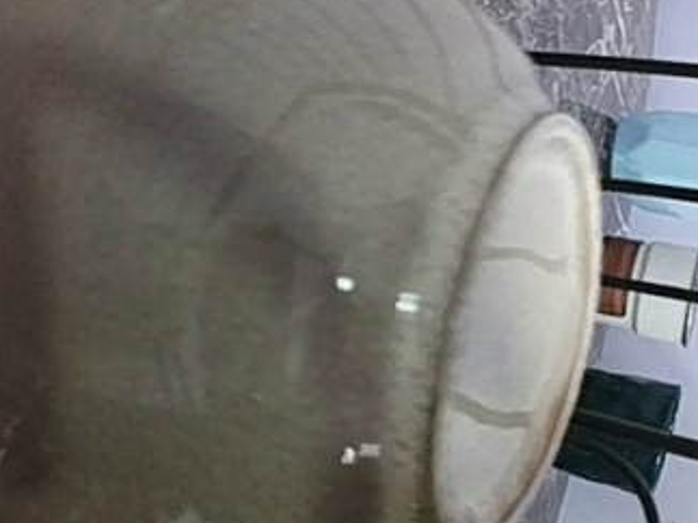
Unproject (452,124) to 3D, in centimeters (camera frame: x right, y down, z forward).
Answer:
(1.0, -1.4, 7.3)

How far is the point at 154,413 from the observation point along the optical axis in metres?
0.069

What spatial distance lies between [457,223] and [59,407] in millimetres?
43

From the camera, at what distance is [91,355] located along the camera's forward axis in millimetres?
69

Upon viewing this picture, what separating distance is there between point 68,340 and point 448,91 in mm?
46

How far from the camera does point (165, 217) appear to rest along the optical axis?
6.7 centimetres

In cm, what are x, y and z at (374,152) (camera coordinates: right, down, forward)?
(0.2, -1.0, 6.9)

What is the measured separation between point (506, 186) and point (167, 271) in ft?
0.114

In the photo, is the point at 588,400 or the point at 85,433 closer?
the point at 85,433

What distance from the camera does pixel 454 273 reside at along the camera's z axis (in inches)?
2.73

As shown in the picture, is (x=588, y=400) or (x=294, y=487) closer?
(x=294, y=487)

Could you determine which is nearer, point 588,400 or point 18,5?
point 18,5

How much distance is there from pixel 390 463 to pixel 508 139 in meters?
0.035

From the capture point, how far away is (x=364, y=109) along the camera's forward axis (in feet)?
0.230

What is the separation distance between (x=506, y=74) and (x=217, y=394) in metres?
0.047

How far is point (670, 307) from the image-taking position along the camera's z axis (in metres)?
0.489

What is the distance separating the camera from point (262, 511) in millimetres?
71

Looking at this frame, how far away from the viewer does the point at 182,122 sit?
0.068 m

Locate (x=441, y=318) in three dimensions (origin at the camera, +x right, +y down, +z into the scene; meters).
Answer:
(0.009, 0.005, 0.069)

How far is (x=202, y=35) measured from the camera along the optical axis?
2.75 inches
